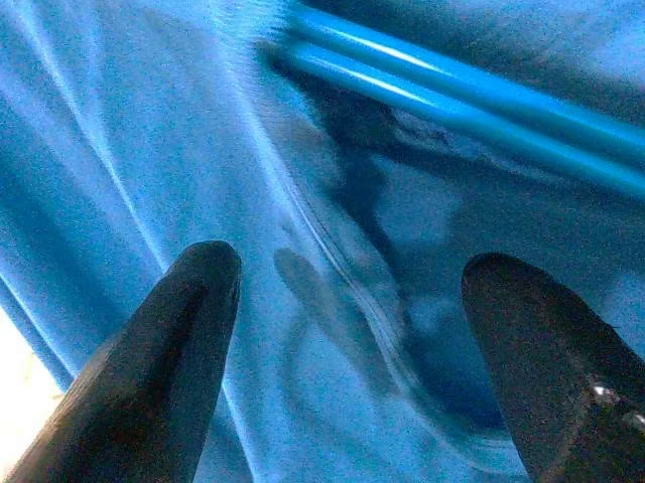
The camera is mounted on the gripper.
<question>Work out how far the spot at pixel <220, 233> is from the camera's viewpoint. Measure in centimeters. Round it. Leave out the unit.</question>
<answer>13</answer>
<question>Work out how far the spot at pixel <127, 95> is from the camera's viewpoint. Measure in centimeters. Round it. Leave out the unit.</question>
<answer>12</answer>
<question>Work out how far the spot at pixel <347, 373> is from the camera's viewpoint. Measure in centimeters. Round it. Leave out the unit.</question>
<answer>14</answer>
